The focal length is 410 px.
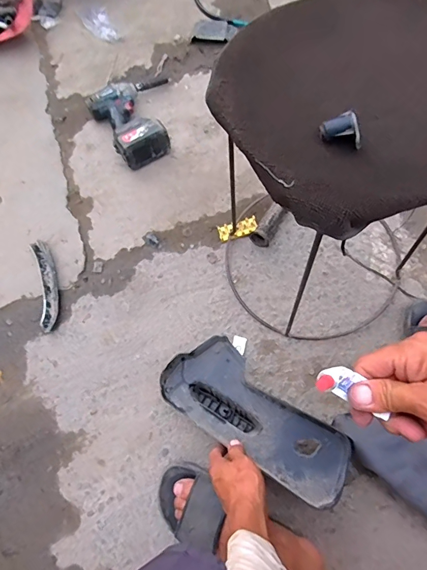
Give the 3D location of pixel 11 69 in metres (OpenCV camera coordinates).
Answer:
(-0.536, -0.571, 1.081)

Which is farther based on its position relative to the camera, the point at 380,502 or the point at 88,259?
the point at 88,259

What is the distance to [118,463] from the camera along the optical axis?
2.377ft

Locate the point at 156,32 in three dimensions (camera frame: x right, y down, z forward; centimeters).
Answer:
(-15.5, -68.8, 111.1)

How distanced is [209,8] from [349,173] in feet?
3.261

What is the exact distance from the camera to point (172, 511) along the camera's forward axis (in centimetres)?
66.3

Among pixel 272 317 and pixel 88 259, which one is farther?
pixel 88 259

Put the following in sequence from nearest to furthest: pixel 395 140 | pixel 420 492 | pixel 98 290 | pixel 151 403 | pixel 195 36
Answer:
pixel 395 140 → pixel 420 492 → pixel 151 403 → pixel 98 290 → pixel 195 36

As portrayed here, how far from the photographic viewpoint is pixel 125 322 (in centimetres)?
81.8

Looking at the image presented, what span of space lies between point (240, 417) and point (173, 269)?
1.080ft

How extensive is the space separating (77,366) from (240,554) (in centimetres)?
48.7

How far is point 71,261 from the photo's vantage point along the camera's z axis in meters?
0.877

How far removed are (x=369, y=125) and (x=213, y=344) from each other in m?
0.419

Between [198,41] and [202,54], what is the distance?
0.041 meters

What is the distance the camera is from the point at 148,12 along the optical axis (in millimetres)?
1139

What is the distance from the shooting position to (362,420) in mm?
327

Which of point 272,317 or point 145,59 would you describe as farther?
point 145,59

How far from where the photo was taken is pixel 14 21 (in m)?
1.057

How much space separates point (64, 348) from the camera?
80.4 centimetres

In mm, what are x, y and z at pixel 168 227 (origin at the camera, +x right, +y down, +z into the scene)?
(-100, -127, 902)

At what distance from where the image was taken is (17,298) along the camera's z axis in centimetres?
85.4

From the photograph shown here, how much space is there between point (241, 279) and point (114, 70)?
69.2 cm

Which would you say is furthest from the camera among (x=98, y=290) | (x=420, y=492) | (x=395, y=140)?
(x=98, y=290)
